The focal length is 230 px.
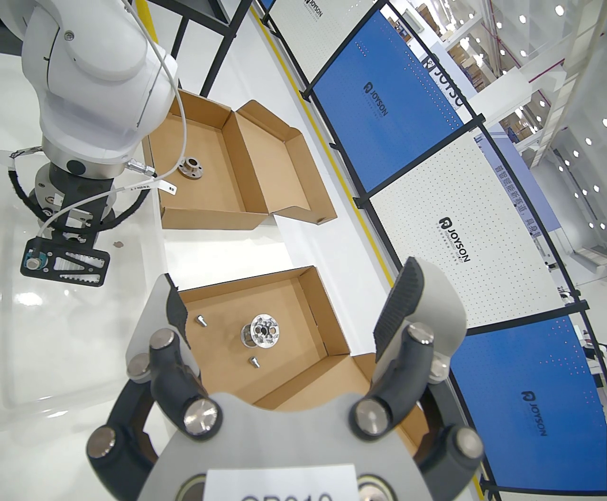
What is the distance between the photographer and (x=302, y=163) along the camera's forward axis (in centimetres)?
67.0

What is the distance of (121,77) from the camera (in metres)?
0.15

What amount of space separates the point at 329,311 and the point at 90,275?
16.40 inches

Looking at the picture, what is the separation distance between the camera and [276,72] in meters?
2.20

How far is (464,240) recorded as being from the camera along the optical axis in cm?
168.7

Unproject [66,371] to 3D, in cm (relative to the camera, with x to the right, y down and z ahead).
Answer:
(-28.2, 14.6, 25.8)

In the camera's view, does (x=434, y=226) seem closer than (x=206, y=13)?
No

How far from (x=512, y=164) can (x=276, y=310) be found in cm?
250.3

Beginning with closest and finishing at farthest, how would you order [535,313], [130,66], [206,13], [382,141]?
1. [130,66]
2. [206,13]
3. [535,313]
4. [382,141]

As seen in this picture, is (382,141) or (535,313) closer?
(535,313)

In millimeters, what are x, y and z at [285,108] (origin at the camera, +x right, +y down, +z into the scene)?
(-112, -1305, 2049)

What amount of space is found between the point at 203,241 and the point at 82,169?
0.25m

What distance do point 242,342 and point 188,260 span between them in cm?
17.5

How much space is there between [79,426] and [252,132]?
63.3cm

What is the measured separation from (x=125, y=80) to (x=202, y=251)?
30.6cm

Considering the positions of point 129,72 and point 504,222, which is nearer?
point 129,72

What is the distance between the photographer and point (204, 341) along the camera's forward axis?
37.0 cm

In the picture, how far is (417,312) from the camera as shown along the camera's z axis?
8.1cm

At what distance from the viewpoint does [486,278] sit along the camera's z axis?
5.341 feet

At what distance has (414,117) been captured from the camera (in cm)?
184.2

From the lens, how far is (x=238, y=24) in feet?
1.89

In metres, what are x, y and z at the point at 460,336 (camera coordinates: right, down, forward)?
(0.059, 0.031, 0.079)

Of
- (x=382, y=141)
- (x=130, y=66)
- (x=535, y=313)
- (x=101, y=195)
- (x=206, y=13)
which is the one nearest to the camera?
(x=130, y=66)
